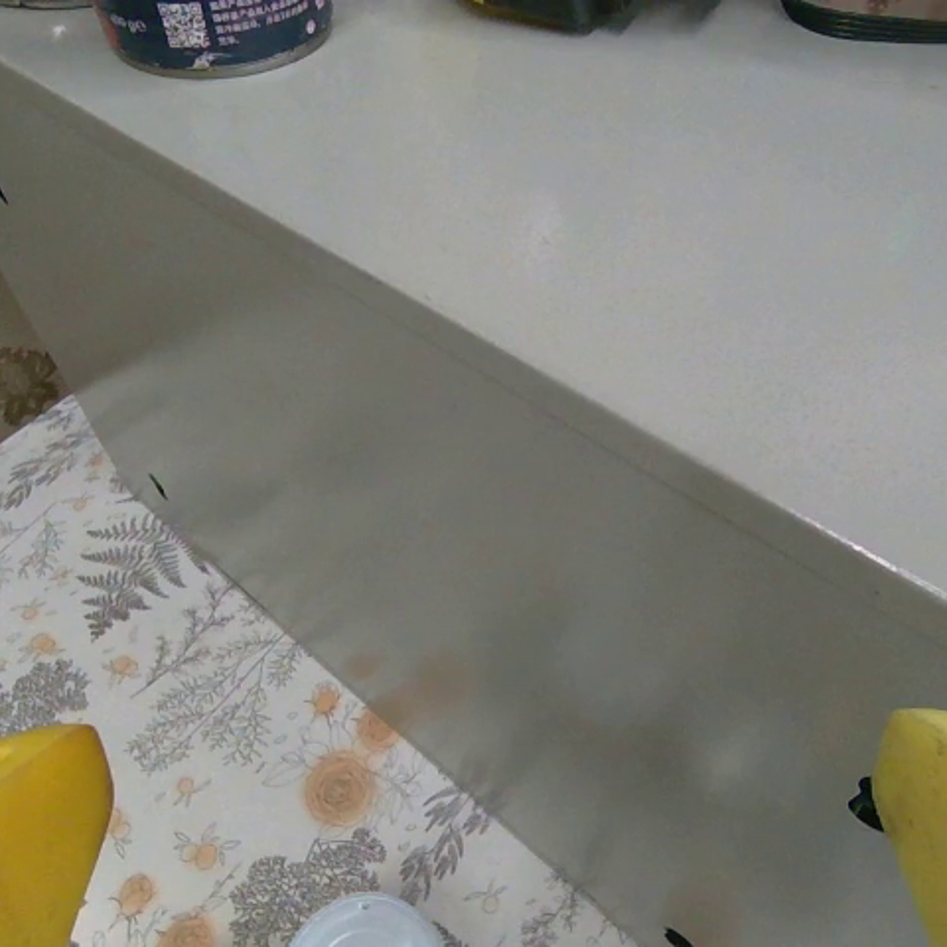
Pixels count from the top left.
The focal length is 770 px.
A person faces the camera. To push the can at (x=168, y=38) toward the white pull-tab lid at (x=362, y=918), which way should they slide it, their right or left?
left
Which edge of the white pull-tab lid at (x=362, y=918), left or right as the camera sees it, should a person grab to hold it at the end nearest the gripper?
right
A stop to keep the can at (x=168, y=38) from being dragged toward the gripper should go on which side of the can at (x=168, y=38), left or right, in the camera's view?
right
